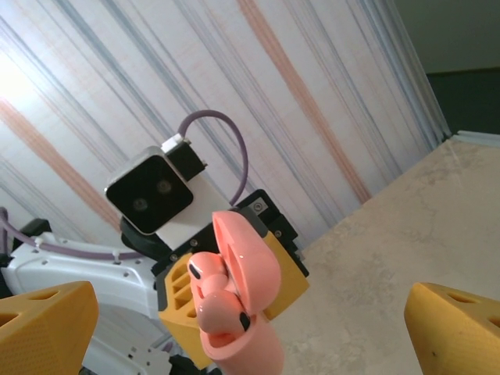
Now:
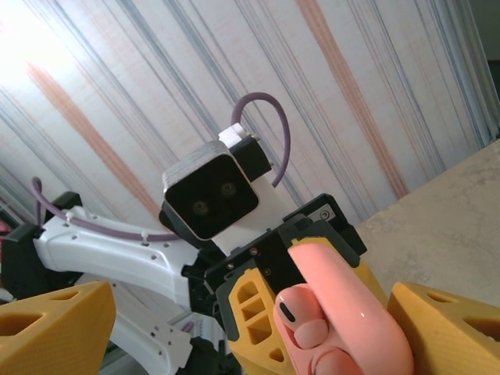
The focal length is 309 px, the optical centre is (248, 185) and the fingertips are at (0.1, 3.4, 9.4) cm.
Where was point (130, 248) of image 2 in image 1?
[101, 268]
